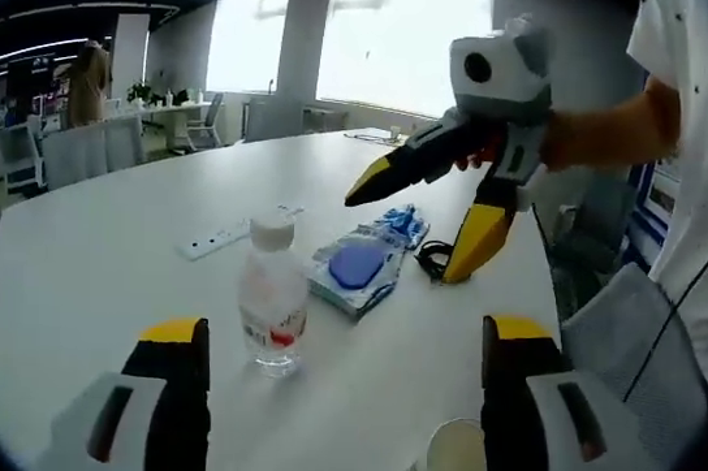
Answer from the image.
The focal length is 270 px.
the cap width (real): 3.0 cm
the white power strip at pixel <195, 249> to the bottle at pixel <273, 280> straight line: 30.2 cm
